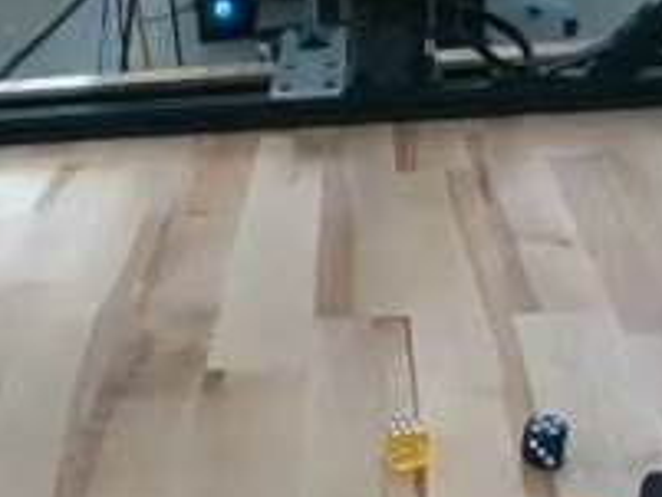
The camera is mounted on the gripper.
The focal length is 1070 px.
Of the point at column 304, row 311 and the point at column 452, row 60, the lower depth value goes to the point at column 304, row 311.
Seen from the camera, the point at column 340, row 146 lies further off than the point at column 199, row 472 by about 0.32 m.
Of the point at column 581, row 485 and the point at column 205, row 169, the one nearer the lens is the point at column 581, row 485.
